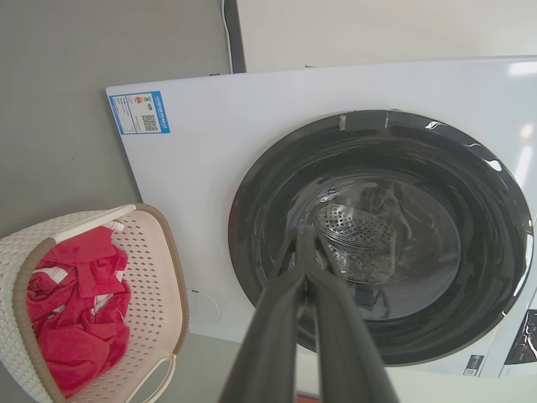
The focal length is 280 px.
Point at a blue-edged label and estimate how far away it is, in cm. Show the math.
Location: (139, 108)
Edges: (137, 93), (141, 133)
Size in the image = sqrt((141 - 137)^2 + (133 - 93)^2) = 40 px
True size ≈ 7.2 cm
Distance = focal length * true size / size in the image = 280 * 7.2 / 40 = 50.4 cm
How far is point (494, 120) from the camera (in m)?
0.378
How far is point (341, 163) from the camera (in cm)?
43.6
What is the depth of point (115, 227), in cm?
47.0
